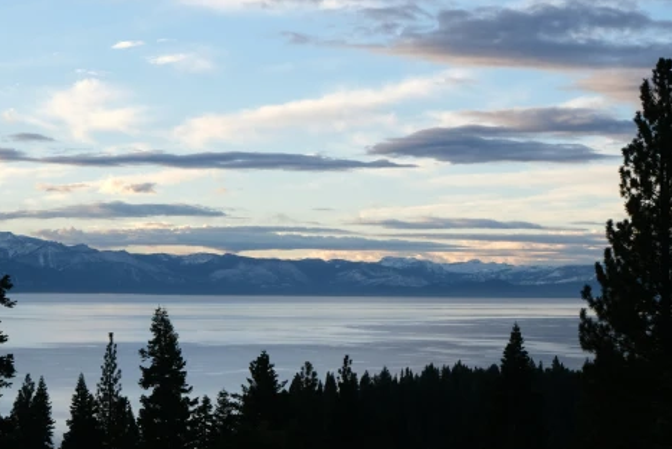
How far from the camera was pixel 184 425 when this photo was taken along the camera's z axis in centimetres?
5257

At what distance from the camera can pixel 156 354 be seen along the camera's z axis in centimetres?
5771

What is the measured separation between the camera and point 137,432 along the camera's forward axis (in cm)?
6087

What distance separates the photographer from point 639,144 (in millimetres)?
28209

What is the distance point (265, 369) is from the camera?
146 ft

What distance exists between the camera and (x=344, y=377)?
77.9 meters

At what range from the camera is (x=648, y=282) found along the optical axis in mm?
27026

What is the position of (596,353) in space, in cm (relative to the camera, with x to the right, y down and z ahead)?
(698, 345, 2795)

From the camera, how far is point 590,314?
1164 inches

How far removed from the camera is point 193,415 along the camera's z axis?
189 ft
